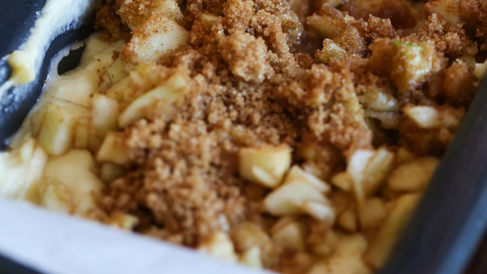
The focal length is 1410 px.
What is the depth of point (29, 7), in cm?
35.7
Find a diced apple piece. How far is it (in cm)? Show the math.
Position in the image: (391, 229)
Opposite edges: (370, 265), (412, 193)
Size in pixels = sqrt((412 - 370)^2 + (265 - 193)^2) = 83 px
Physical size: about 1.9 cm
Distance from the camera = focal length * physical size / size in pixels = 1410 * 1.9 / 83 = 32.3 cm
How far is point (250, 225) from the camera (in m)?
0.328
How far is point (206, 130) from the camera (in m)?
0.340
